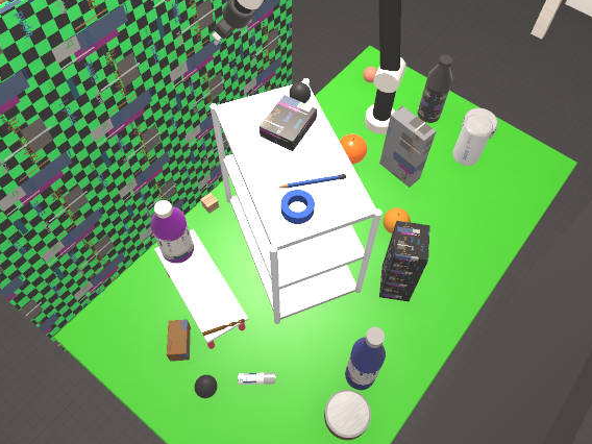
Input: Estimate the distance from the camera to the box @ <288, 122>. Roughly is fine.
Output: 980 millimetres
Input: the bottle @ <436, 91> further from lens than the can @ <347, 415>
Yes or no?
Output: yes
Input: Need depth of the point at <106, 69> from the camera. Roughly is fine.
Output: 1255 millimetres
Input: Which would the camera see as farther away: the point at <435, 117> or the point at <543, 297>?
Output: the point at <435, 117>
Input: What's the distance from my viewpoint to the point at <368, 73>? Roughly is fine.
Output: 1470 millimetres
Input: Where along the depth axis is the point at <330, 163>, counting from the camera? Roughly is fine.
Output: 971 millimetres
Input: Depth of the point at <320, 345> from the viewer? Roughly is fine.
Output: 1140 millimetres
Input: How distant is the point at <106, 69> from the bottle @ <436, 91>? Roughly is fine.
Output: 759 millimetres
